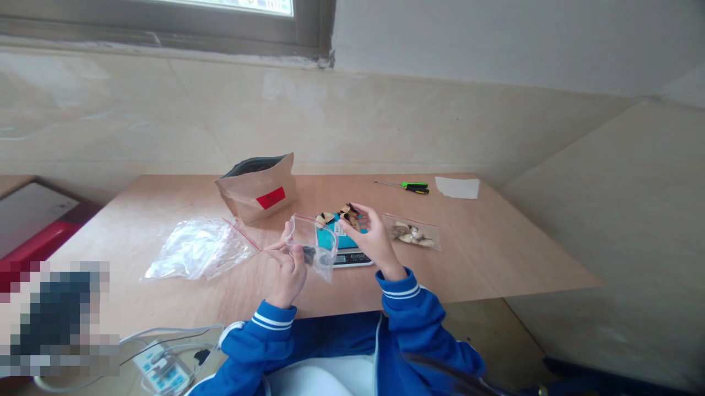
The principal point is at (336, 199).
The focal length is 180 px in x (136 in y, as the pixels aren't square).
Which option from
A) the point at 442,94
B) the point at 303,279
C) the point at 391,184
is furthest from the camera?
the point at 391,184

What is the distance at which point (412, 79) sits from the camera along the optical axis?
1.297 feet

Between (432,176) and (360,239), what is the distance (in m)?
0.590

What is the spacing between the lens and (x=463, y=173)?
0.730 m

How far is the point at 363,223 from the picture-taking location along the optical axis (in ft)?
1.132

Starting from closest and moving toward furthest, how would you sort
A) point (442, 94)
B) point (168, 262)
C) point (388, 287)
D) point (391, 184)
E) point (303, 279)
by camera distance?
point (388, 287) → point (303, 279) → point (168, 262) → point (442, 94) → point (391, 184)

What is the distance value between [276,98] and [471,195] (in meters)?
0.706

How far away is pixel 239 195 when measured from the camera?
35.0cm

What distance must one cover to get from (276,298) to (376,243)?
0.193 meters

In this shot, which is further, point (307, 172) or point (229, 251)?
point (307, 172)

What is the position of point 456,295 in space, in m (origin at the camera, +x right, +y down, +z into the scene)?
(0.265, 0.281, 0.387)

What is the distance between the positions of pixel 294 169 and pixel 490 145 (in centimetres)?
66.9

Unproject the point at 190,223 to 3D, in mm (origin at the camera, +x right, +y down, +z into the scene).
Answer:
(-361, 80, 434)

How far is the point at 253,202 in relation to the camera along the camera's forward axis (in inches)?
15.11

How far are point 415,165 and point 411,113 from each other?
254 mm

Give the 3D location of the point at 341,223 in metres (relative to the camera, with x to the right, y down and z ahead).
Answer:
(0.009, 0.055, 0.299)

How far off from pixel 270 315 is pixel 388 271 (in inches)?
7.57

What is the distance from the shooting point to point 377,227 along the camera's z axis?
0.926ft

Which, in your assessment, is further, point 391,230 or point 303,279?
point 391,230

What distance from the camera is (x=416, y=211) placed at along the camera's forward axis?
0.551 m

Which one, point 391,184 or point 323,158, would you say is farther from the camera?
point 391,184

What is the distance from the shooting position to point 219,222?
45.0 centimetres

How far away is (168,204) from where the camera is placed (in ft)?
1.653
